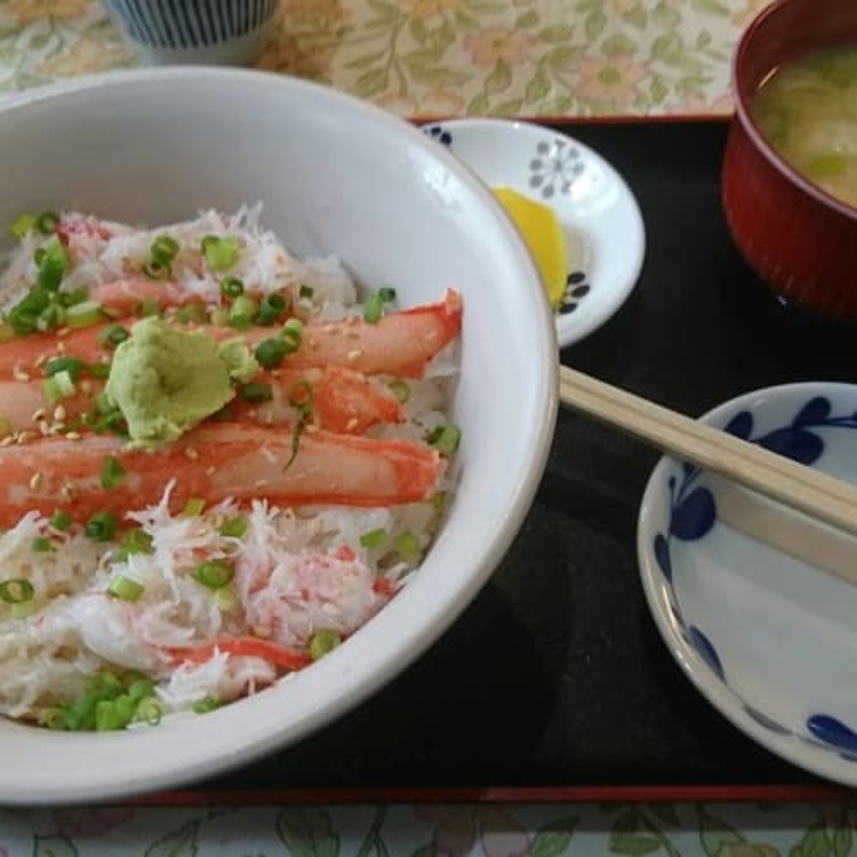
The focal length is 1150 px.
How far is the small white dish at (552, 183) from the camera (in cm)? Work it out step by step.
Edges: (449, 119), (587, 336)
Actual size: about 9.0 cm
Apparent size = sqrt((587 - 449)^2 + (336 - 119)^2) = 257 px
Distance from the camera = focal length * actual size / apparent size = 1150 * 9.0 / 257 = 40.3 cm
